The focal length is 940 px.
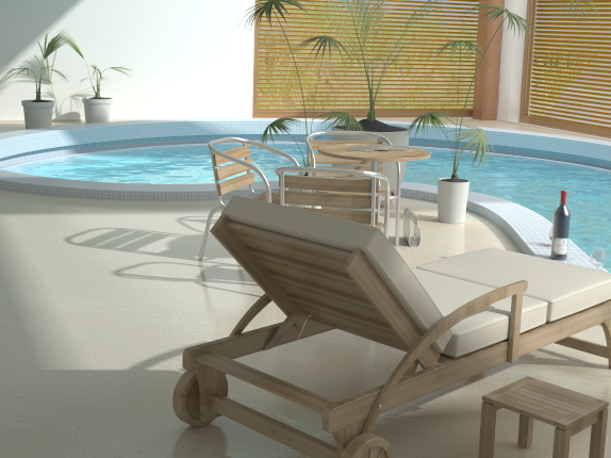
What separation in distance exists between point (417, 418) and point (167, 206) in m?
4.36

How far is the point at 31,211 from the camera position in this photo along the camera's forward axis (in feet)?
23.8

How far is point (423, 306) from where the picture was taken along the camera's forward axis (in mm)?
3116

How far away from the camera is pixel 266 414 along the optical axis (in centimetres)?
364

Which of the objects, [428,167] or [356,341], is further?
[428,167]

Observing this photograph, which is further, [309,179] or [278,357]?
[309,179]

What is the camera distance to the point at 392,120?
15.2 m

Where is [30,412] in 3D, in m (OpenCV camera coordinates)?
(-1.03, 0.69, 3.61)

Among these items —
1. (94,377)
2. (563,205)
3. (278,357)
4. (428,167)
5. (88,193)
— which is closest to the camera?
(94,377)

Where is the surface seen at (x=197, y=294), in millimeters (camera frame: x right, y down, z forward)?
(-588, 356, 5201)

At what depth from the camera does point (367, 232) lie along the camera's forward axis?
291cm

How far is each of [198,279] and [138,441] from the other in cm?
215

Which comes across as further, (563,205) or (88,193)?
(88,193)

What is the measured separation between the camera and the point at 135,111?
545 inches

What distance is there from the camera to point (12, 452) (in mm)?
3290

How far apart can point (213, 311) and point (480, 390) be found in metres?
1.56

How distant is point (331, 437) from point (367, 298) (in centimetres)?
73

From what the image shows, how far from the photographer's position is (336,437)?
9.62 feet

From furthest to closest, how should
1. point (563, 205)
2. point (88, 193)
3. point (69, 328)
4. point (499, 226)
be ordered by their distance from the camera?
point (88, 193) → point (499, 226) → point (563, 205) → point (69, 328)

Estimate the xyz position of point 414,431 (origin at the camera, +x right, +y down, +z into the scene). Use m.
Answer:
(0.41, 0.75, 3.52)

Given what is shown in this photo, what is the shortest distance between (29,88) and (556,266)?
34.4 ft

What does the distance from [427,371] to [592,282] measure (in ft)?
3.78

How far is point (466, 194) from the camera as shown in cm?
727
